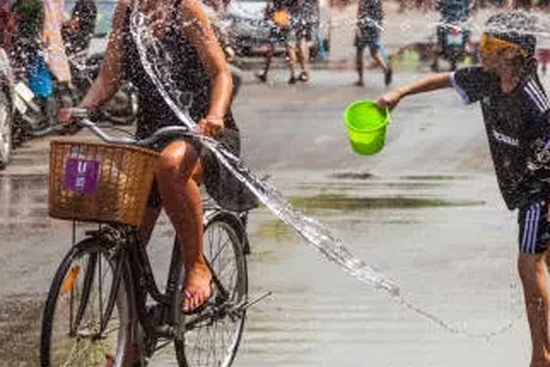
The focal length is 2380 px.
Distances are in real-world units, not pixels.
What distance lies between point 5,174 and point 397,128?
6.20 metres

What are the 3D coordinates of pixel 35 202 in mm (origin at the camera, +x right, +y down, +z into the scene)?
(-1812, 142, 17986)

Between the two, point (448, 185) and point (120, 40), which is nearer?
point (120, 40)

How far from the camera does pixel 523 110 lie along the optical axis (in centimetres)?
987

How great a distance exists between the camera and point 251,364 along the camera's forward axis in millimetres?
10407

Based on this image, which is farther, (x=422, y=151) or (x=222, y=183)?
(x=422, y=151)

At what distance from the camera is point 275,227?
52.8 ft

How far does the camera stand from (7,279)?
43.9ft

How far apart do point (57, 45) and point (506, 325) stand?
53.6ft

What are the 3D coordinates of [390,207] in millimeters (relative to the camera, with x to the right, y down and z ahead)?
(839, 174, 17324)

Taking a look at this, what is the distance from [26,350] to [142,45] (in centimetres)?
199

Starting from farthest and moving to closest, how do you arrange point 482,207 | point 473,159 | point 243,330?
1. point 473,159
2. point 482,207
3. point 243,330

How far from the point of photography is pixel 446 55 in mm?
41303

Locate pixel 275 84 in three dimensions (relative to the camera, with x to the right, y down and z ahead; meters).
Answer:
(0.01, -1.48, 35.49)

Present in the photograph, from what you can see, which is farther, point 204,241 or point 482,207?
point 482,207

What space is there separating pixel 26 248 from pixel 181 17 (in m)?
5.71

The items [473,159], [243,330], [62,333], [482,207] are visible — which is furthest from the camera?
[473,159]

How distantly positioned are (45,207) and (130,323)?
336 inches

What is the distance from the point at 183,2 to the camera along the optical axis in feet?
31.1

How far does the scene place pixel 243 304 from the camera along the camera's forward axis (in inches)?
398

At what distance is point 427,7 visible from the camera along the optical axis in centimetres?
6643

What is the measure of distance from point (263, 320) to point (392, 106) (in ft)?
7.07

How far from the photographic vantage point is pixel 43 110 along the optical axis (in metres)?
25.7
